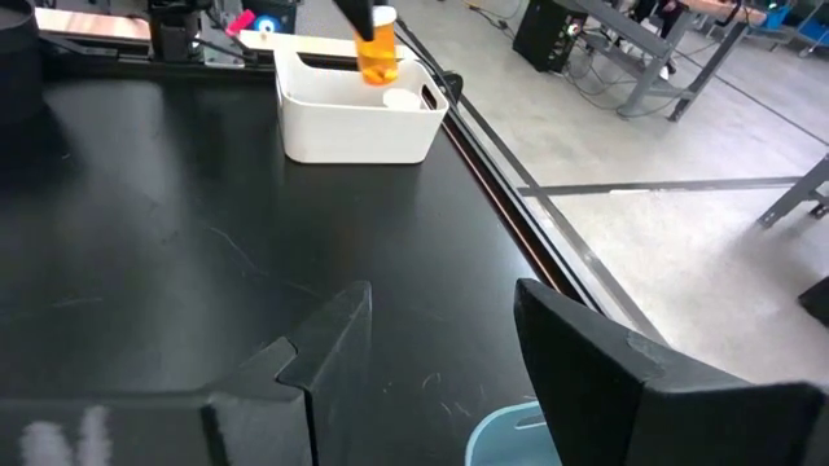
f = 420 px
### How far do the arm's fingertips sit from the white bin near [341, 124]?
[A] 19.0 centimetres
[B] 38.7 centimetres
[C] 160.2 centimetres
[D] 78.7 centimetres
[B]

